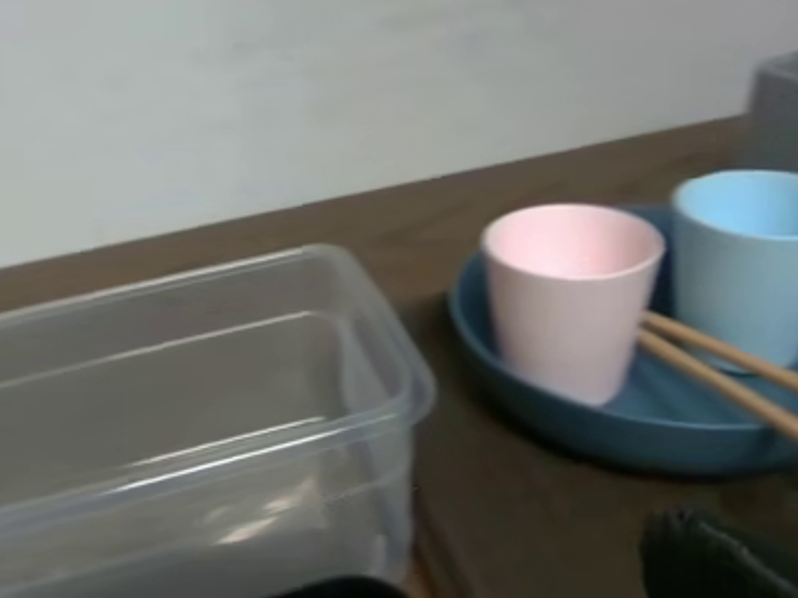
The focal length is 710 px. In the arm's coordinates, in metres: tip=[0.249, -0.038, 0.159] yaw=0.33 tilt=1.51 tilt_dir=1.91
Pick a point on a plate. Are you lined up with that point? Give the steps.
Plate: at (618, 422)
Spot straight below the gripper: below the image
Offset right in the image ≈ 0.114 m
Offset up in the image ≈ 0.156 m
Image right, in the arm's axes = (cos(yaw), sin(yaw)) = (cos(0.33), sin(0.33)) = (0.946, 0.324)
Image up, in the arm's axes = (-sin(yaw), cos(yaw)) = (-0.324, 0.946)
Move = offset right × image right + offset up × image up = 0.114 × (0.946, 0.324) + 0.156 × (-0.324, 0.946) = (0.057, 0.185) m
Goal = tip + move = (0.249, -0.038) + (0.057, 0.185) = (0.306, 0.147) m
Distance to move = √(0.057² + 0.185²) = 0.194 m
Lined up (within 0.02 m)? 0.194 ≥ 0.02, so no
